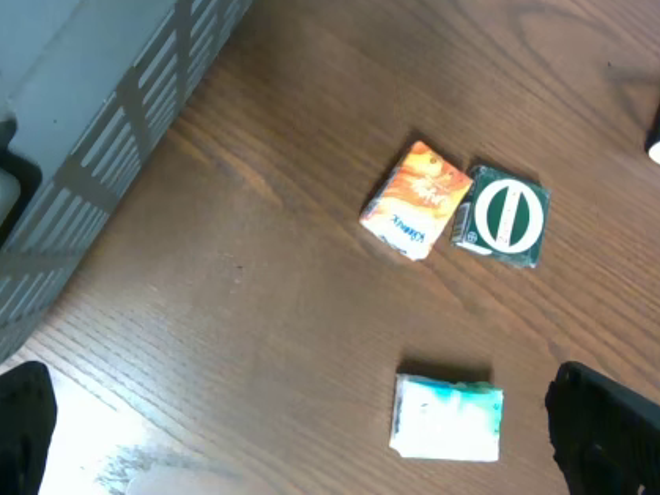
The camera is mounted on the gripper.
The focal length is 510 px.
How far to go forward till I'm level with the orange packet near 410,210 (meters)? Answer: 0.262m or so.
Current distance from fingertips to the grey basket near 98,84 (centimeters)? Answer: 13.1cm in a straight line.
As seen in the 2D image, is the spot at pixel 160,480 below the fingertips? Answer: Yes.
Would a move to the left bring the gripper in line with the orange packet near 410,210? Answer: no
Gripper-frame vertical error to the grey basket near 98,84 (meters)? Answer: Shift 0.035m up.
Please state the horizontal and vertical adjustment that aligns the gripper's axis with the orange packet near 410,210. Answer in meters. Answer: Go 0.082m right and 0.089m down.
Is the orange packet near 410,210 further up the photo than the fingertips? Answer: Yes.
